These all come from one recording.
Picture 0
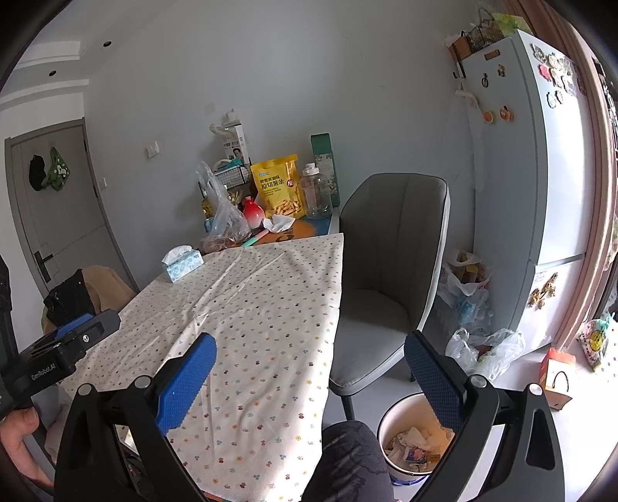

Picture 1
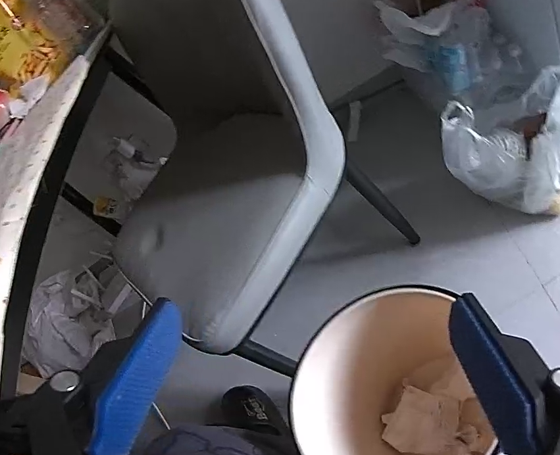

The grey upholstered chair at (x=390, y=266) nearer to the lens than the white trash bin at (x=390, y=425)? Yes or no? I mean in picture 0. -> no
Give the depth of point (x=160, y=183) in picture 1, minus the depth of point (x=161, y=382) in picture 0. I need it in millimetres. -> 741
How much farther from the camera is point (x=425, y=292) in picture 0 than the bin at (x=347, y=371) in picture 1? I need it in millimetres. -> 150
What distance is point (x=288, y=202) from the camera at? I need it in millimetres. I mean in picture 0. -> 993
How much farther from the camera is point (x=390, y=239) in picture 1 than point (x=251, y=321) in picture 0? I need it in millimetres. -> 490
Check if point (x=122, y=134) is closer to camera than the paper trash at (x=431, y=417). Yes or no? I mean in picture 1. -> no
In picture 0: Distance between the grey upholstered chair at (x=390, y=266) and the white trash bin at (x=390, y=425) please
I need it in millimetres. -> 561
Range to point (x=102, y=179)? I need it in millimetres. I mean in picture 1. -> 1309
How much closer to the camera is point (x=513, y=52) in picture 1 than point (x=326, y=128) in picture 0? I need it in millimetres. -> 265
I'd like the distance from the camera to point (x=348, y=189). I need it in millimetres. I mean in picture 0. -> 1127
